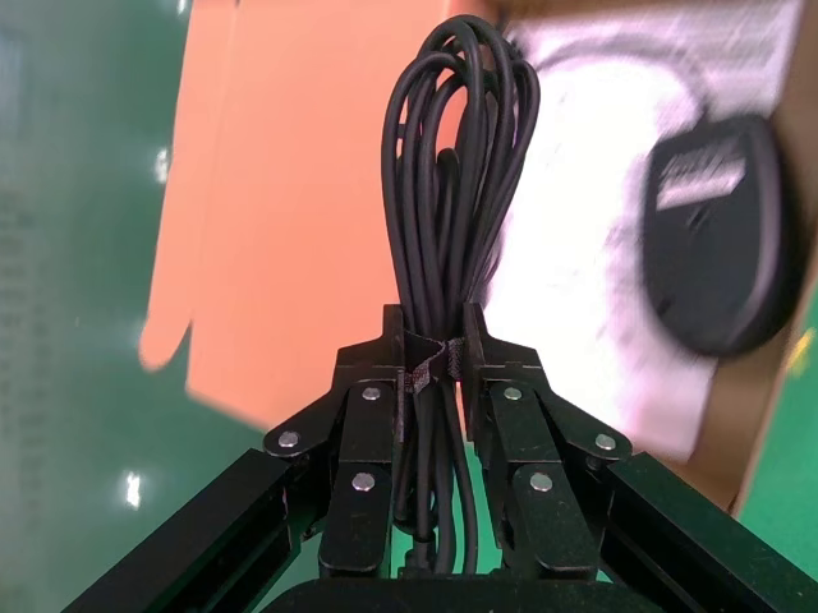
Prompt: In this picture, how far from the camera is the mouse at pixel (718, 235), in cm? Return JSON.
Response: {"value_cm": 22}

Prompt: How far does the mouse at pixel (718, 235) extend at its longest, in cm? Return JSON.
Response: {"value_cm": 10}

